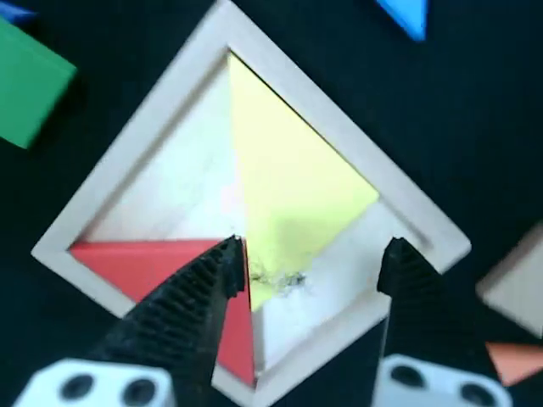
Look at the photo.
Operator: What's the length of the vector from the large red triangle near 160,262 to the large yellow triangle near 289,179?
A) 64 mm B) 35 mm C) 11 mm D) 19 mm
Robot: A)
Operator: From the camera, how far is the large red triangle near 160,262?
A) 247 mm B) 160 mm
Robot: B)
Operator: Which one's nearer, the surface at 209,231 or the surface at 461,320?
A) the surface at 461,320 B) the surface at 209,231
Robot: A)
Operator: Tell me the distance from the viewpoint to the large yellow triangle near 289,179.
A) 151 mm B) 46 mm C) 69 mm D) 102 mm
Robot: A)
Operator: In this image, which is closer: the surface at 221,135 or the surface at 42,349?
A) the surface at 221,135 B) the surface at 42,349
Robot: A)
